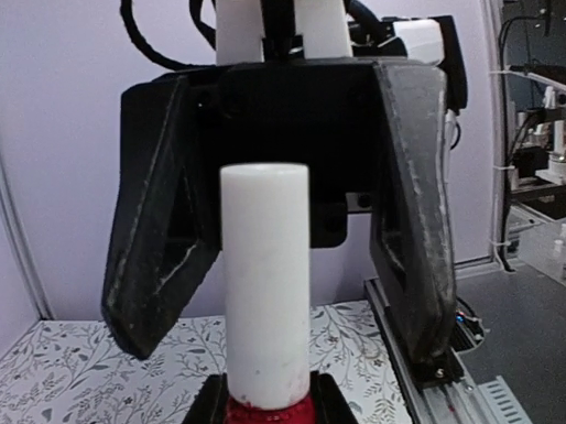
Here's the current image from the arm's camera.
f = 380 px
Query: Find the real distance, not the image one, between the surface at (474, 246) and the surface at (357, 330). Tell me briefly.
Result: About 33 centimeters apart.
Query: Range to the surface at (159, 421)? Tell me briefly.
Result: 43 centimeters or so.
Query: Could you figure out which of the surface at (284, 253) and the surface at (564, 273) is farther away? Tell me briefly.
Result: The surface at (564, 273) is further.
